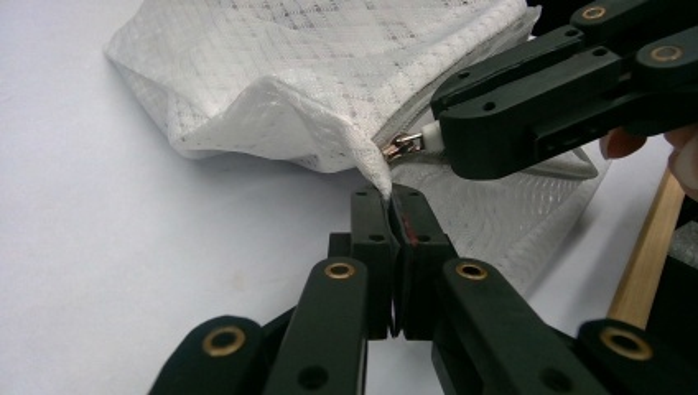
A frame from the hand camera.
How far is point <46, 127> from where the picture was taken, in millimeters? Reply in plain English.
Looking through the camera, point <46, 127> is about 206 mm away.
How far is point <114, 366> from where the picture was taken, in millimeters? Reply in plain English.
Looking through the camera, point <114, 366> is about 123 mm away.
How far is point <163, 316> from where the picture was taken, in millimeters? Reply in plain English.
Looking through the camera, point <163, 316> is about 137 mm away.
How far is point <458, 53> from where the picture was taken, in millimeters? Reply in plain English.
Looking through the camera, point <458, 53> is about 124 mm away.
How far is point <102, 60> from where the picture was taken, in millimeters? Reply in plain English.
Looking through the camera, point <102, 60> is about 263 mm away.
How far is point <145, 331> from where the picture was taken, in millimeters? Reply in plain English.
Looking through the camera, point <145, 331> is about 133 mm away.
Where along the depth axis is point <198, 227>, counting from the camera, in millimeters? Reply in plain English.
The camera's distance to point <198, 227> comes out to 167 mm.
